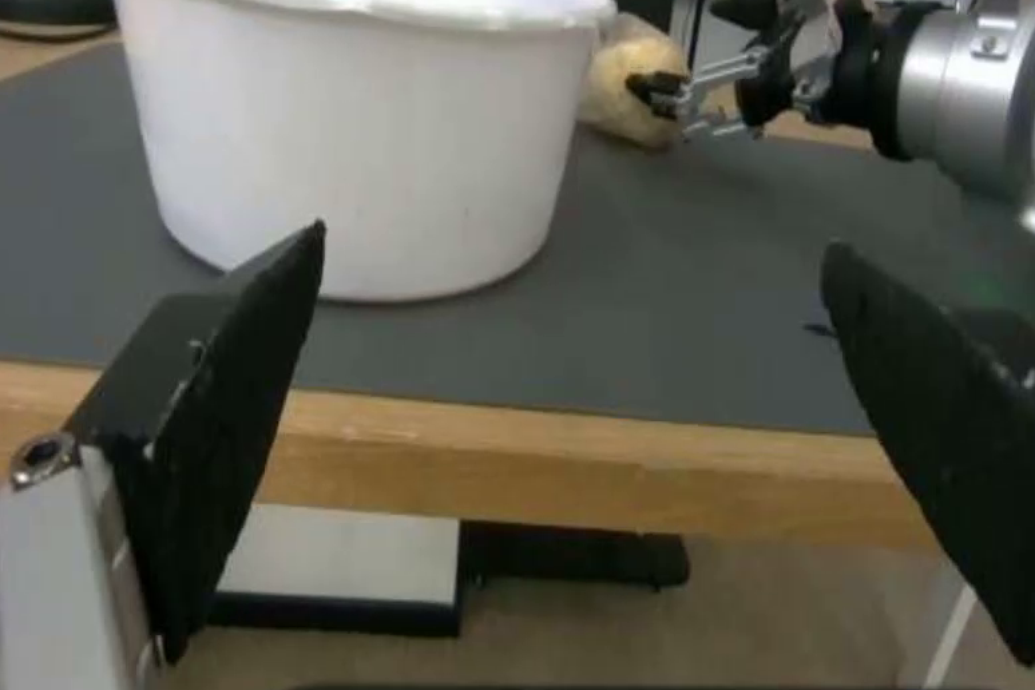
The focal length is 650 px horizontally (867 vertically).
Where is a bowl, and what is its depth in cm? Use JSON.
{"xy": [347, 114], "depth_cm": 22.7}
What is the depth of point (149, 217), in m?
0.30
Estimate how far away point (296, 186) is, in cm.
23.9
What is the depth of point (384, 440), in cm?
21.9
